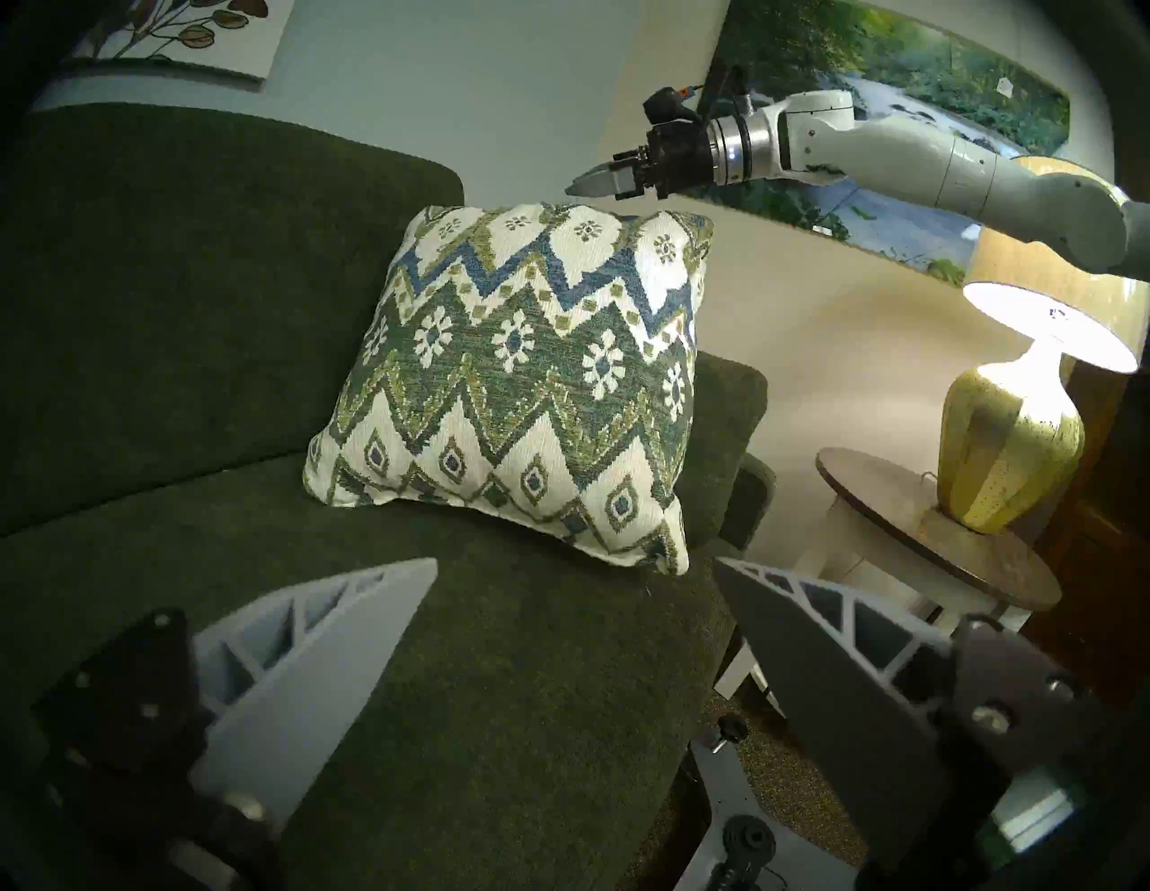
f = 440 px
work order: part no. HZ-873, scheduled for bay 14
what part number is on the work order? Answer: the part number is HZ-873.
Pick the farther one: the round side table @ x=903, y=498 or the throw pillow @ x=529, y=385. Answer: round side table
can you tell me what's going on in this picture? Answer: a gripper is facing a patterned pillow on a dark green couch, with another robot arm reaching in above it and a lit lamp off to the right.
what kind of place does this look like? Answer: it looks like a living room or furniture display with a dark green couch.
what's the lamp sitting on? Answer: a small round side table
Measure the width of the throw pillow @ x=529, y=385 from the image. Give it in inches. Digits only. Answer: 14.3
